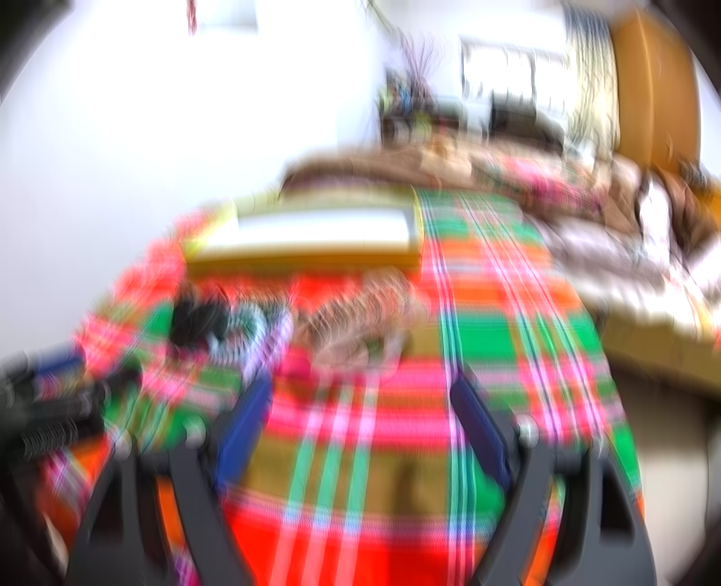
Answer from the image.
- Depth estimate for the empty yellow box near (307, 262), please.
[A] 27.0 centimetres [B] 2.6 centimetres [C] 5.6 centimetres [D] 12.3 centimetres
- A
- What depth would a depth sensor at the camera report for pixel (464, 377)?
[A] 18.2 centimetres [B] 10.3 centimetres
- B
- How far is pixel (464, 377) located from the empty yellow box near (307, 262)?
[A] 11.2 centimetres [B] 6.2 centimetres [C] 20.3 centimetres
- C
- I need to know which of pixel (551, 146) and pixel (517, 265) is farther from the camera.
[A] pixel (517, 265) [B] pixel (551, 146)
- B
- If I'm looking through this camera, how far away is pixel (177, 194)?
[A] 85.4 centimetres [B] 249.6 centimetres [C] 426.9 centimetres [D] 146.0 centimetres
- A
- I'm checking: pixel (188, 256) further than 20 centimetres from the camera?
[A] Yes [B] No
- A
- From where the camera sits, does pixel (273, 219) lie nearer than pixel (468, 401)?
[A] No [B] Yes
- A
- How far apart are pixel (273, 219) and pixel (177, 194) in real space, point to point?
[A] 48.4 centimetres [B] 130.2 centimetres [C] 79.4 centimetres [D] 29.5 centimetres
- C
